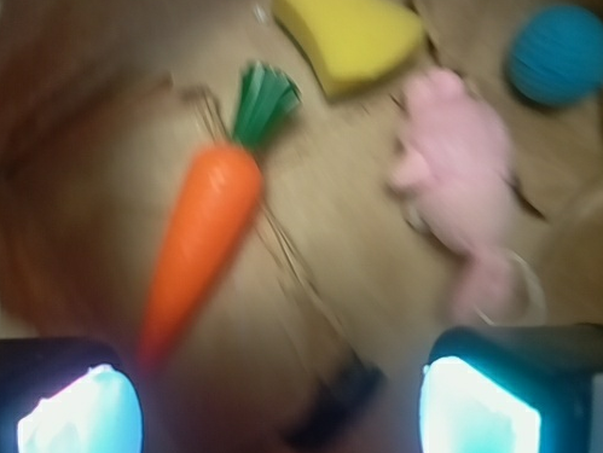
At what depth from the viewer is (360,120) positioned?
0.597 feet

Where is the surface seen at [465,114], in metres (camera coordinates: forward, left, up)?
(0.158, -0.064, 0.044)

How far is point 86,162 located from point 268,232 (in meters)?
0.085

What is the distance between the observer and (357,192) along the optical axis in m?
0.180

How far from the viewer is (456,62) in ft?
0.596

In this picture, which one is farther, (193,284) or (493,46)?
(493,46)

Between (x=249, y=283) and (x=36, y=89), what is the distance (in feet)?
0.391

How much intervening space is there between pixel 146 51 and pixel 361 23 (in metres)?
0.092

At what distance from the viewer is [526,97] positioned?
0.617 ft

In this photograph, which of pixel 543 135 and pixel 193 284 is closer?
pixel 193 284

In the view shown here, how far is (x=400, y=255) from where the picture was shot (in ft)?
0.592

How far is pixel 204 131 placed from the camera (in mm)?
170

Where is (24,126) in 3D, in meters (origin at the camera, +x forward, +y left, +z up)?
(0.152, 0.115, 0.042)

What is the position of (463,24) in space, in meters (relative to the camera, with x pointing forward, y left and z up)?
(0.183, -0.075, 0.092)

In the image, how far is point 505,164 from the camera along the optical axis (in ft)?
0.523

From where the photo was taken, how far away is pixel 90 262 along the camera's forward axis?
6.41 inches

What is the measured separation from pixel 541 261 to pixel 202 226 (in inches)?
5.99

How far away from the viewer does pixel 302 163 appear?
178 mm

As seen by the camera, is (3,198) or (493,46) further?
(493,46)

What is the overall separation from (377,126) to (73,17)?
0.134 m
